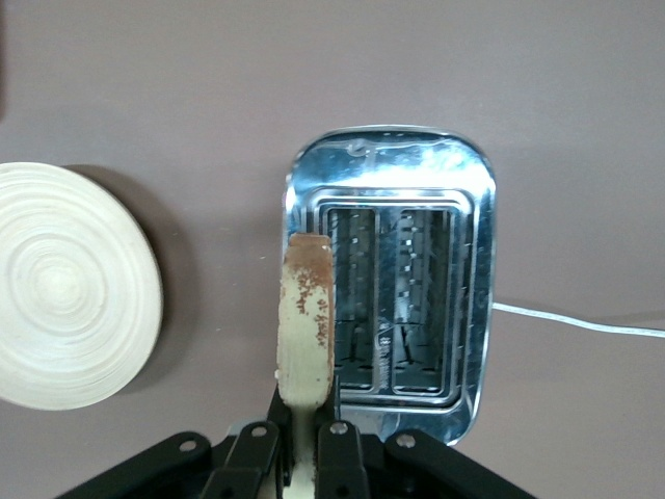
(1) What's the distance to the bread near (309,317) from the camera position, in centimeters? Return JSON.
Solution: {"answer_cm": 12.1}
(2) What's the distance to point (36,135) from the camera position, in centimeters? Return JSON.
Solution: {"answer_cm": 48.2}
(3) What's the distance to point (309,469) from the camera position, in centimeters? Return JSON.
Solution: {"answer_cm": 12.6}
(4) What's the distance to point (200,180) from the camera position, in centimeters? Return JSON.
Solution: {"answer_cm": 47.3}
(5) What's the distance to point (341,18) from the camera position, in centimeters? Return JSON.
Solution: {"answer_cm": 43.0}
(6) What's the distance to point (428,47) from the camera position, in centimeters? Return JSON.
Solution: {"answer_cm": 42.7}
